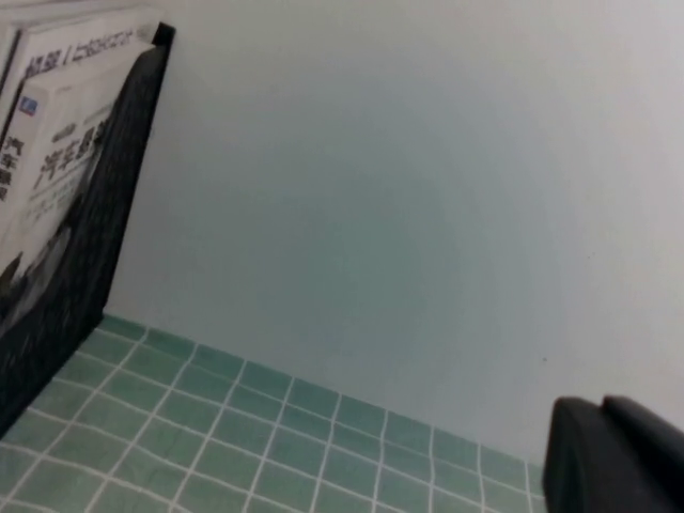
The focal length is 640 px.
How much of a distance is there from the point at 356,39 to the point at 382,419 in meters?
0.322

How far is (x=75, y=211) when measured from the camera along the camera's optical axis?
1.355 ft

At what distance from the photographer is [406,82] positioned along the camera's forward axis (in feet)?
1.482

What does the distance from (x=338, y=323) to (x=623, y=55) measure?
29.2cm

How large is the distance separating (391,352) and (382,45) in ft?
0.836

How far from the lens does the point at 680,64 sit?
427mm

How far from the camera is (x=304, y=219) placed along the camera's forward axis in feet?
1.669

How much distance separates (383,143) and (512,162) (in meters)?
0.094

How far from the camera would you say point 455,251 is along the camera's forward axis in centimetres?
50.7

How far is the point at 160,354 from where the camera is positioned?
549mm

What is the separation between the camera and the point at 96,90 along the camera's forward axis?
0.345 m

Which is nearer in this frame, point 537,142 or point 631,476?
point 631,476

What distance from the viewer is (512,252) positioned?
1.646 feet

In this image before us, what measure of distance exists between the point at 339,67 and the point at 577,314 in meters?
0.270

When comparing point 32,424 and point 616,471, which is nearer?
point 616,471

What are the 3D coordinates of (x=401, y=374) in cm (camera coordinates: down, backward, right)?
(9.8, -56.9, 6.0)

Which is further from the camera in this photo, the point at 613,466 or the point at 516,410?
the point at 516,410

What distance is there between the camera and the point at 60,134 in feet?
1.056

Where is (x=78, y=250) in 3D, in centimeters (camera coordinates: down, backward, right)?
(-0.9, -43.8, -17.2)

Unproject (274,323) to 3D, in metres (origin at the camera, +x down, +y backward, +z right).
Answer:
(0.052, -0.559, -0.052)

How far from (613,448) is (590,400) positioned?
50.4 cm
